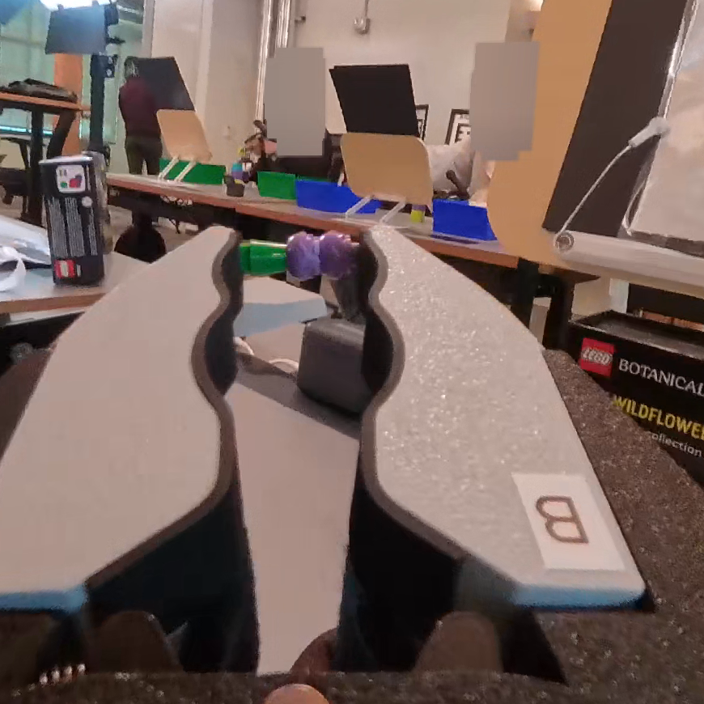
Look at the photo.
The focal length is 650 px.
- Measured from the camera, is the spot at (648, 214) farther than the spot at (98, 395)? Answer in JSON.
- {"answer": true}
- Relative to the spot at (25, 515), how far back does the spot at (550, 245) sit, in meters? Answer in JSON.
- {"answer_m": 0.366}
- the depth at the spot at (464, 446), in meters? Answer in JSON.
- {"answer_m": 0.082}
- How far away does the spot at (673, 546) sit from the point where this was shot, in meters? Answer in JSON.
- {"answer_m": 0.073}
- What depth would a depth sensor at the camera report for the spot at (576, 405), in meters? Answer in JSON.
- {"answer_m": 0.089}
- Estimate the distance that separates the spot at (648, 214) and the spot at (25, 515). I need it in meters. Answer in JSON.
- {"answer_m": 0.405}
